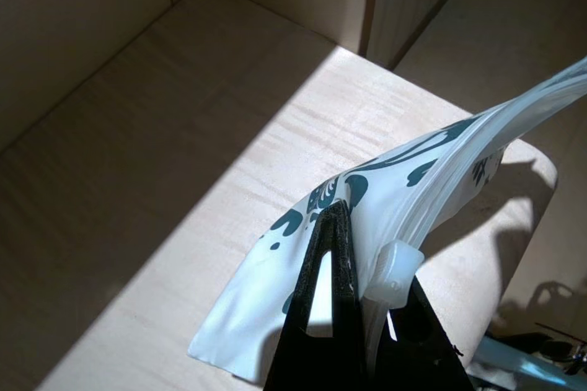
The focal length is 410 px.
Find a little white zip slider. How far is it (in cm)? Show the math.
Pixel: (392, 277)
Opposite edges: (381, 306), (406, 244)
Span in the image = √((406 - 381)² + (306 - 244)²) = 67 px
Real span ≈ 1.4 cm
Depth = focal length · real span / span in the image = 410 · 1.4 / 67 = 8.6 cm
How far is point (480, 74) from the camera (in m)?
1.356
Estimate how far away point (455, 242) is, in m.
0.273
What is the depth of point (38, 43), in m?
0.288
